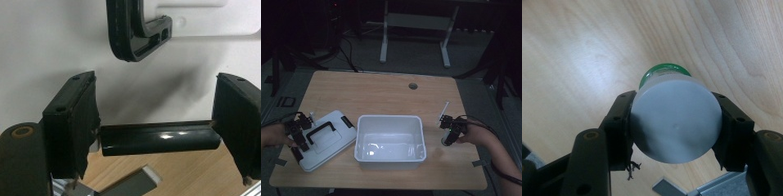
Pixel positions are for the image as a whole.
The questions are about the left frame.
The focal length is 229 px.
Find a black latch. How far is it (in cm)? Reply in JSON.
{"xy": [159, 139], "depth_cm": 12.4}
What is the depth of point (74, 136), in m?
0.071
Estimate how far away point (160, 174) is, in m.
0.170
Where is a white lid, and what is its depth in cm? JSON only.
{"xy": [42, 23], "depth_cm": 10.2}
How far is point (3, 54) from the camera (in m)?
0.104
